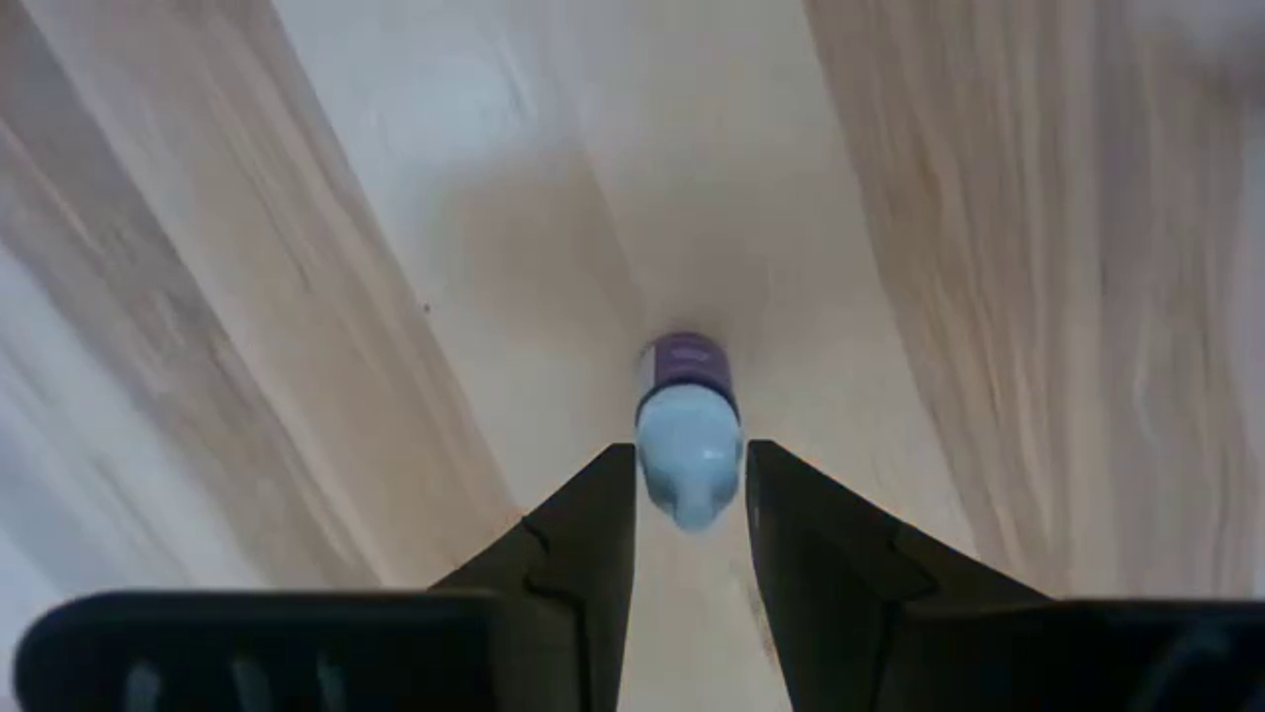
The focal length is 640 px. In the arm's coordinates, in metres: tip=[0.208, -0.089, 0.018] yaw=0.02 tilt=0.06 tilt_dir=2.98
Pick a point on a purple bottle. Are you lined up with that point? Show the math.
Purple bottle: at (688, 420)
Going straight down, the gripper lands at: (696, 474)
Offset right in the image ≈ -0.002 m
Offset up in the image ≈ 0.011 m
Image right, in the arm's axes = (cos(yaw), sin(yaw)) = (cos(0.02), sin(0.02)) = (1.000, 0.020)
Image up, in the arm's axes = (-sin(yaw), cos(yaw)) = (-0.020, 1.000)
Move = offset right · image right + offset up · image up = -0.002 · (1.000, 0.020) + 0.011 · (-0.020, 1.000) = (-0.002, 0.011) m
New position = tip + move = (0.208, -0.089) + (-0.002, 0.011) = (0.206, -0.078) m
Length of the move = √((-0.002)² + 0.011²) = 0.011 m
Lined up (within 0.02 m)? 0.011 < 0.02, so yes
